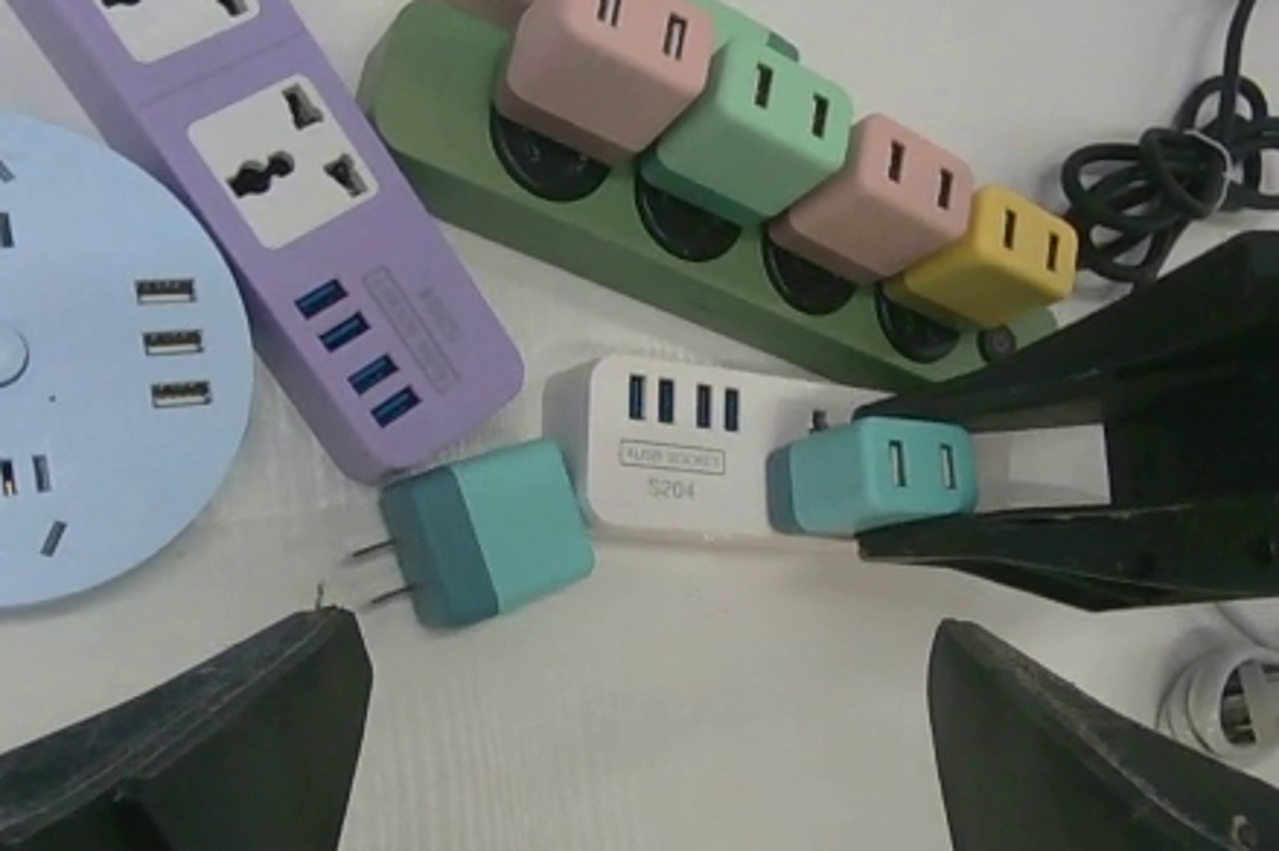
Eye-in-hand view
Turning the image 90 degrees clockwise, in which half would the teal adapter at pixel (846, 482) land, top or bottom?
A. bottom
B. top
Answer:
A. bottom
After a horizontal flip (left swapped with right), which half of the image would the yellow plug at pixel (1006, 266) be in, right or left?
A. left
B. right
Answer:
A. left
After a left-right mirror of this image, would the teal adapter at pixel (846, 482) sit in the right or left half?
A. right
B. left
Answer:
B. left
